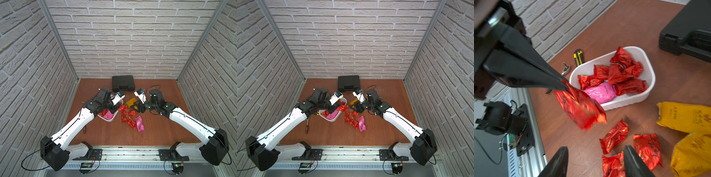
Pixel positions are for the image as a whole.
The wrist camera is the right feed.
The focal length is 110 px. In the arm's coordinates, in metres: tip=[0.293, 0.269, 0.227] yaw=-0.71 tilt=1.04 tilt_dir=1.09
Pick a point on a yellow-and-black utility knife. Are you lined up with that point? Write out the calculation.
Yellow-and-black utility knife: pixel (578, 58)
Spot straight below the gripper: (629, 158)
Error right in the picture ≈ -0.171 m
Error up in the picture ≈ 0.360 m
Picture right, in the arm's axes = (cos(yaw), sin(yaw)) = (cos(-0.71), sin(-0.71)) = (0.758, -0.652)
Picture up, in the arm's axes = (-sin(yaw), cos(yaw)) = (0.652, 0.758)
Move = error right × picture right + error up × picture up = -0.171 × (0.758, -0.652) + 0.360 × (0.652, 0.758) = (0.105, 0.384) m
New position = tip + move = (0.293, 0.269) + (0.105, 0.384) = (0.398, 0.653) m
Distance to move = √(0.105² + 0.384²) = 0.398 m
Lined up (within 0.02 m)? 0.398 ≥ 0.02, so no
